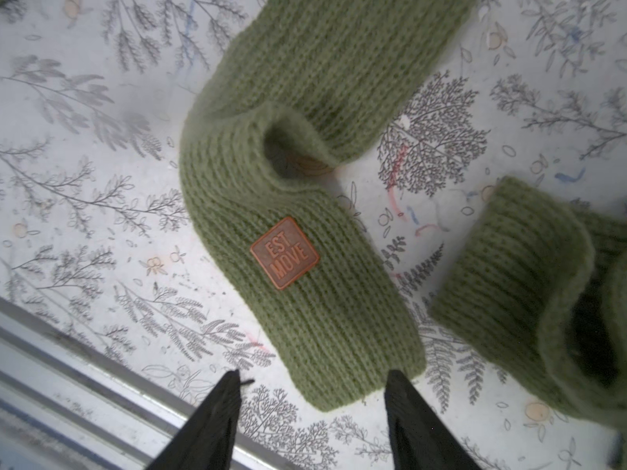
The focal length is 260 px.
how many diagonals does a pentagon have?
five diagonals
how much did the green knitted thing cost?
can't tell from the photo
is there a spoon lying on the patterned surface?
no, there's no spoon in view.
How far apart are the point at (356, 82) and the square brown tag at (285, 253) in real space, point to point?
0.094 m
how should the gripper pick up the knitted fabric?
pinch a raised fold gently and lift slowly so the knit doesn't snag or stretch.
